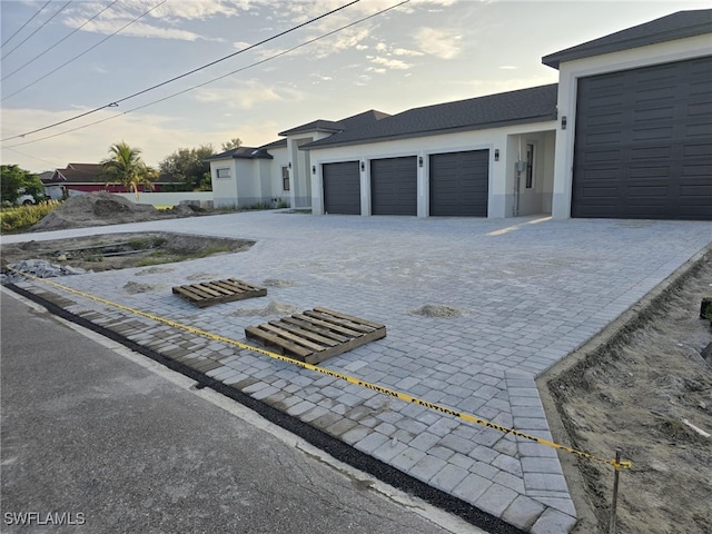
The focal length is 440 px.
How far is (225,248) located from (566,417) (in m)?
12.0

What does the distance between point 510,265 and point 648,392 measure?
493cm

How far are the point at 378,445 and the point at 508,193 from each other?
16.1 meters

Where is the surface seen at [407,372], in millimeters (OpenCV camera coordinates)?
(477, 968, 4090)

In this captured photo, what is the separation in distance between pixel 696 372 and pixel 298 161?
28586mm

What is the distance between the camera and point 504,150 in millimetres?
17094

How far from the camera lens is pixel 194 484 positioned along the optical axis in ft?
8.77

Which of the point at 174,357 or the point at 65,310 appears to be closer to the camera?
the point at 174,357

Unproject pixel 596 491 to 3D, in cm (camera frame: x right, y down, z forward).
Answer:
(136, 127, 251)

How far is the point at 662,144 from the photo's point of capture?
1378 cm

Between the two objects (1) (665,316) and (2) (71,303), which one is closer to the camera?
(1) (665,316)

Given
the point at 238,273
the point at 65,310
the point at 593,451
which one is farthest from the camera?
the point at 238,273

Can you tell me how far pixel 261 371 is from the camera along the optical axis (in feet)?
14.1

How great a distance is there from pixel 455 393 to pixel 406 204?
17680mm

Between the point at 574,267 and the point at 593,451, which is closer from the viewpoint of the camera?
the point at 593,451

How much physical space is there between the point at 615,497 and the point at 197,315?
5378mm

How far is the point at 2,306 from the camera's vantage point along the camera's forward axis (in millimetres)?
7473

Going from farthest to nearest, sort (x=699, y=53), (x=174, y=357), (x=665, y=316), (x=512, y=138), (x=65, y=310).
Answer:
(x=512, y=138), (x=699, y=53), (x=65, y=310), (x=665, y=316), (x=174, y=357)

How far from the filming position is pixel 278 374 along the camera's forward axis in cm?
423

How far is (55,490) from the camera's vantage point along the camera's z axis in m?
2.68

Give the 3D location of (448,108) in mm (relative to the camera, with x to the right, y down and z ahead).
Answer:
(4662, -7956, 22281)

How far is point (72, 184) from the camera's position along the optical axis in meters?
60.3

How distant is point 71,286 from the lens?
854cm
